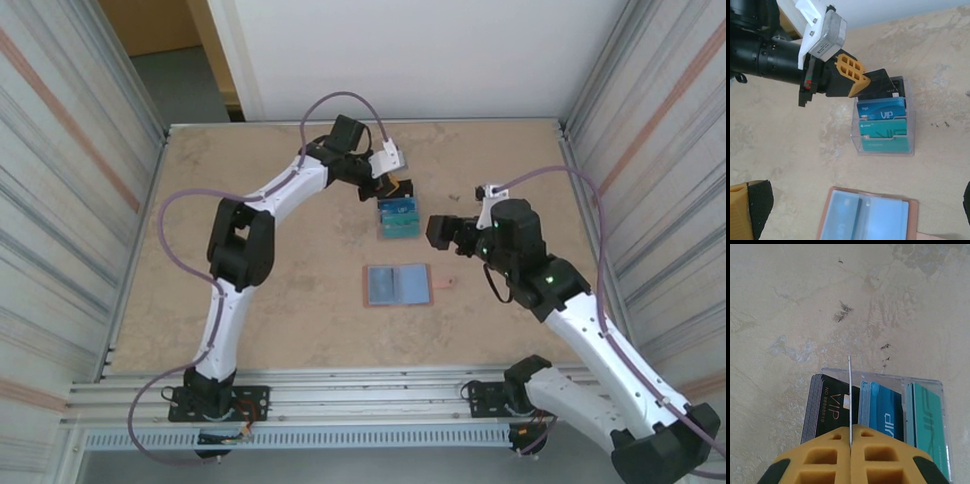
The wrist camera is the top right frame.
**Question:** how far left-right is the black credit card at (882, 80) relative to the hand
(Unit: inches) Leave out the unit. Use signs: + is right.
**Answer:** +0.9

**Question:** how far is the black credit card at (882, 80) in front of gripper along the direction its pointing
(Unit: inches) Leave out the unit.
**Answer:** 9.5

